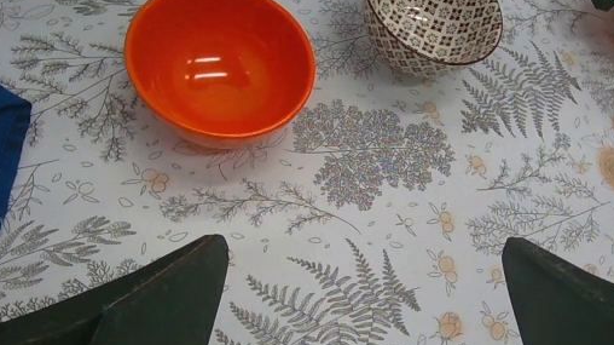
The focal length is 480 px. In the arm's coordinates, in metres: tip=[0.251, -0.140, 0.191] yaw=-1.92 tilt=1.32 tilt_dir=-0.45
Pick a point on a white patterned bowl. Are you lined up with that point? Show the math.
White patterned bowl: pixel (429, 5)
Where the gripper would land if lowered vertically: (273, 324)
Gap right in the picture ≈ 0.106 m
Gap up in the picture ≈ 0.268 m
Picture right, in the arm's axes = (cos(yaw), sin(yaw)) = (cos(-1.92), sin(-1.92)) = (-0.342, -0.940)
Picture up, in the arm's axes = (-sin(yaw), cos(yaw)) = (0.940, -0.342)
Move = gap right × picture right + gap up × picture up = 0.106 × (-0.342, -0.940) + 0.268 × (0.940, -0.342) = (0.216, -0.191) m
Goal = tip + move = (0.251, -0.140) + (0.216, -0.191) = (0.467, -0.331) m
Distance to move = √(0.216² + (-0.191)²) = 0.288 m
Lined up (within 0.02 m)? 0.288 ≥ 0.02, so no
